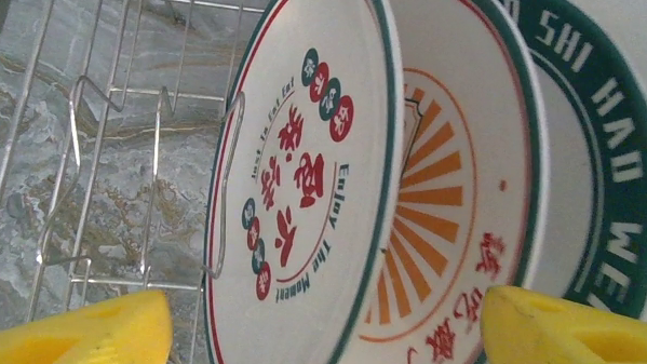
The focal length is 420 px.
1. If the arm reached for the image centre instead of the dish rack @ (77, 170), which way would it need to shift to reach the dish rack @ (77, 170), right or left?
left
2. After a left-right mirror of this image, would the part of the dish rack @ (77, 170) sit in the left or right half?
right
